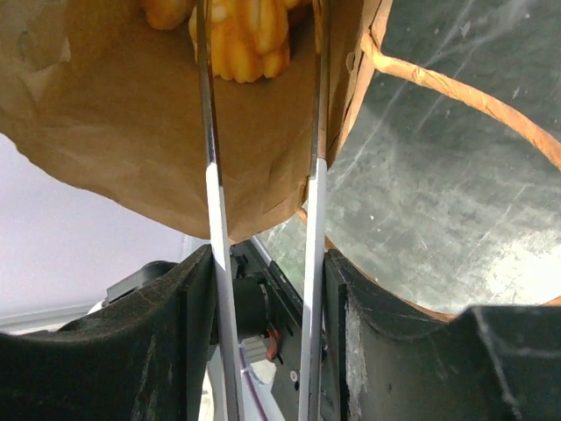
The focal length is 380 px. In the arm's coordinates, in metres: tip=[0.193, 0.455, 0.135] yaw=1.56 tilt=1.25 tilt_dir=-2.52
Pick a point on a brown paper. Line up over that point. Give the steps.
Brown paper: pixel (81, 79)
Going straight down, the gripper lands at: (470, 243)
Gap right in the image ≈ -0.105 m
Gap up in the image ≈ 0.090 m
Image right, in the arm's axes = (cos(yaw), sin(yaw)) = (cos(1.56), sin(1.56)) = (0.011, 1.000)
Image up, in the arm's axes = (-sin(yaw), cos(yaw)) = (-1.000, 0.011)
Move = gap right × image right + gap up × image up = -0.105 × (0.011, 1.000) + 0.090 × (-1.000, 0.011) = (-0.091, -0.104) m
Target = tip + move = (0.193, 0.455) + (-0.091, -0.104) = (0.102, 0.351) m
Distance to move = √((-0.091)² + (-0.104)²) = 0.138 m
Lined up before the move (within 0.02 m)? 0.138 ≥ 0.02, so no
